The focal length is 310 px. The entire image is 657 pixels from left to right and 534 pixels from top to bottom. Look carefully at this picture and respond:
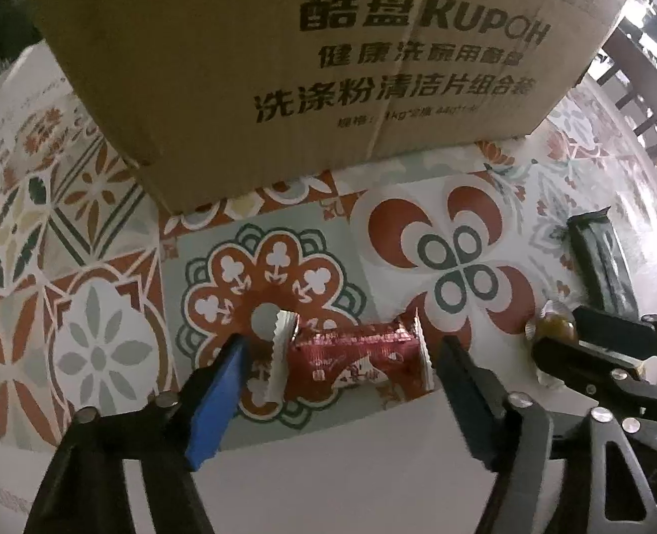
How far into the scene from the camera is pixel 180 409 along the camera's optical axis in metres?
0.070

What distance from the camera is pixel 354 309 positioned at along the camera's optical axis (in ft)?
0.424

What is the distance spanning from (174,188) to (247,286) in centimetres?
5.2

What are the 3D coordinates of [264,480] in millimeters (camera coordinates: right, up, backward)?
(-28, -89, -105)

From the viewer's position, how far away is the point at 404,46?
0.261 feet

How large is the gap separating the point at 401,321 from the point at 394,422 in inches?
1.72

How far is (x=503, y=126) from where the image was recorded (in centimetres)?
14.7

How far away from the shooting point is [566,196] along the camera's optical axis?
15.7 centimetres

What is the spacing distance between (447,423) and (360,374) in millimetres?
52

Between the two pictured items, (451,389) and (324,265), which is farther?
(324,265)

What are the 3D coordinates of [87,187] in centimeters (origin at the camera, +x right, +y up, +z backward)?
(-14.9, 4.7, -14.2)

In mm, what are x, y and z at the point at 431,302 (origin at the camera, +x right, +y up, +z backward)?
(46, -16, -131)

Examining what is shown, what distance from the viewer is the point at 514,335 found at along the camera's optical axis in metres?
0.128

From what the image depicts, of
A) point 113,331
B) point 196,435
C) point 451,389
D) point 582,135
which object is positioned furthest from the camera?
point 582,135

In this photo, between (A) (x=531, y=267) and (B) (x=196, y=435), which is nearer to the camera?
(B) (x=196, y=435)

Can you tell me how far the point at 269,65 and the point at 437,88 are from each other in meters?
0.069

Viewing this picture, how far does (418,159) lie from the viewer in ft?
0.508

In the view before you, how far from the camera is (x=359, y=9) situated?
0.063 m

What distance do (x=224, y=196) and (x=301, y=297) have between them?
0.194 feet

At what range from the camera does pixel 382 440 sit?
112mm

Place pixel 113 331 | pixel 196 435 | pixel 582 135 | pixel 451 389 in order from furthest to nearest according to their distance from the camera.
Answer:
pixel 582 135 > pixel 113 331 > pixel 451 389 > pixel 196 435

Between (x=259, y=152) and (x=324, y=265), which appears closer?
(x=259, y=152)

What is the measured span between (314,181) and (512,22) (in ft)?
0.380
